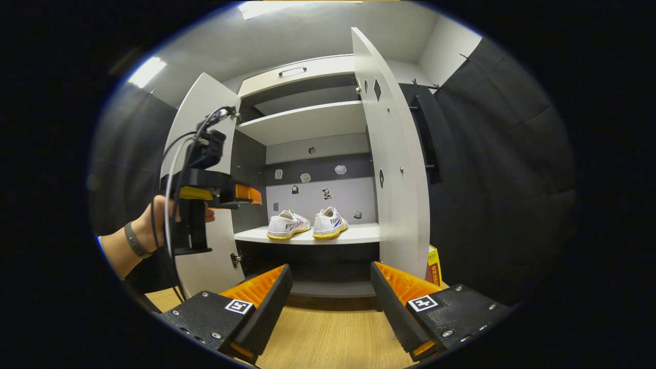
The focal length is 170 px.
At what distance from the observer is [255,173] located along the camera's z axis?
67.4 cm

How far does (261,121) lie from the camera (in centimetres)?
50.8

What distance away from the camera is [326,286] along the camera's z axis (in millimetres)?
434

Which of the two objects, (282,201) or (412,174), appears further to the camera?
(282,201)

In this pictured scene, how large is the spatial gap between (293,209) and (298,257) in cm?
25.4

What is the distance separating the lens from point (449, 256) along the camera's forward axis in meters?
0.648

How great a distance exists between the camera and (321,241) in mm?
431

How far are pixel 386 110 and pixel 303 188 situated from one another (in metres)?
0.584

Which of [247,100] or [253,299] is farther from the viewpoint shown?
[247,100]

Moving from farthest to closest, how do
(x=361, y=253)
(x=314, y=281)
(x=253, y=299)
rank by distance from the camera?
(x=361, y=253) → (x=314, y=281) → (x=253, y=299)

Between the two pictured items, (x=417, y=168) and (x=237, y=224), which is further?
(x=237, y=224)

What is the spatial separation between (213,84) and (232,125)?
0.205 meters

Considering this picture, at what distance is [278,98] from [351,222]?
0.688 meters

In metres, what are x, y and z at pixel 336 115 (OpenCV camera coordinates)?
(0.026, -0.294, 0.530)

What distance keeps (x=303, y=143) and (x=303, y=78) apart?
1.184 ft

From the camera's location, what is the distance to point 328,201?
71.6 cm

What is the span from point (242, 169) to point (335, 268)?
57.6cm

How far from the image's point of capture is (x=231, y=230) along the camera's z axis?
1.546 feet

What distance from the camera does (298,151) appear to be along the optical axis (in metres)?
0.754

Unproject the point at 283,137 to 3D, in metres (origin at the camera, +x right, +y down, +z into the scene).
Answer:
(-0.207, -0.262, 0.685)

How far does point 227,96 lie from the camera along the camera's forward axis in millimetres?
425

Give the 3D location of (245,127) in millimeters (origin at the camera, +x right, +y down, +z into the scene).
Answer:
(-320, -265, 527)

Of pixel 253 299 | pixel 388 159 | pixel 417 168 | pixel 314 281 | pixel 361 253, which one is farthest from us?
pixel 361 253
